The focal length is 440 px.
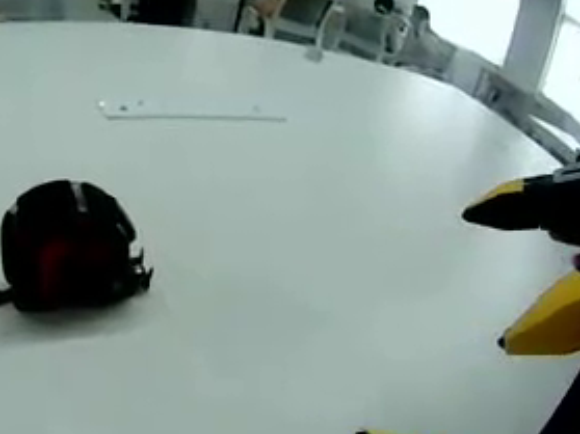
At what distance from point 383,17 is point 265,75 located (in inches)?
131.70

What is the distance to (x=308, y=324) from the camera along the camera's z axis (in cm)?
34.8

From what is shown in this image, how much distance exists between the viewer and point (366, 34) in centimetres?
384.6

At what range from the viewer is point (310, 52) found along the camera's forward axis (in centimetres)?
125.6

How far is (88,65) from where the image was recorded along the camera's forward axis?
681 mm

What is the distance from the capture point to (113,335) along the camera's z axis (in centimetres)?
26.8

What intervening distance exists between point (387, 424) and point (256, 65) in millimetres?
857

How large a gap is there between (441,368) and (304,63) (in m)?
0.971

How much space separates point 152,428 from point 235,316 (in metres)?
0.115

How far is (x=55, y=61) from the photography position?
66.0 cm

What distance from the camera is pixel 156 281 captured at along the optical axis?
1.061 feet

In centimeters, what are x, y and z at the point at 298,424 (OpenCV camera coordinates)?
(1.4, 13.3, 26.9)

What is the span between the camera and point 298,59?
118.7cm

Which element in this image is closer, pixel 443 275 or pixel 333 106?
pixel 443 275

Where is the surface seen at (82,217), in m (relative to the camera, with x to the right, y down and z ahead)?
(-0.120, 0.000, 0.235)

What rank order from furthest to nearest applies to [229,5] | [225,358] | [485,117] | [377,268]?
[229,5], [485,117], [377,268], [225,358]

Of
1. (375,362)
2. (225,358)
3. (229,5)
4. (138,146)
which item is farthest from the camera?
(229,5)

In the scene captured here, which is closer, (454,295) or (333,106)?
(454,295)

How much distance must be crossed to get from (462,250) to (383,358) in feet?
0.893

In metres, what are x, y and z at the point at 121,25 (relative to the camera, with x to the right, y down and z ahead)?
(-0.393, -0.491, 0.985)

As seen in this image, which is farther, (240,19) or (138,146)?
(240,19)

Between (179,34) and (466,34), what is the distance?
5654 mm

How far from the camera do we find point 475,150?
104.9 cm
